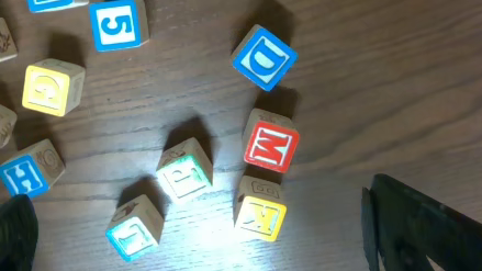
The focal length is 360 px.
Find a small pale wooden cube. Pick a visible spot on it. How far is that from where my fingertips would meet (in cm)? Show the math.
Where the fingertips would meet: pixel (189, 214), depth ≈ 9.5 cm
Small pale wooden cube: pixel (185, 168), depth ≈ 24.3 cm
Forward = object depth − fingertip depth = 24.3 − 9.5 = 14.8 cm
Right of the fingertips ≈ -0.3 cm
Down from the fingertips ≈ 2.3 cm
Straight-line distance = √(forward² + right² + down²) = √(14.8² + (-0.3)² + 2.3²) = 15.0 cm
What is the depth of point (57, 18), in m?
0.258
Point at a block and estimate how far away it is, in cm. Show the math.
Pixel: (265, 57)
Edges: (242, 41), (284, 74)
Apparent size = √((284 − 242)² + (74 − 41)²) = 53 px
Actual size ≈ 3.3 cm
Depth = focal length × actual size / apparent size = 360 × 3.3 / 53 = 22.4 cm
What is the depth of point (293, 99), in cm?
25.7
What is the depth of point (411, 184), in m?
0.263
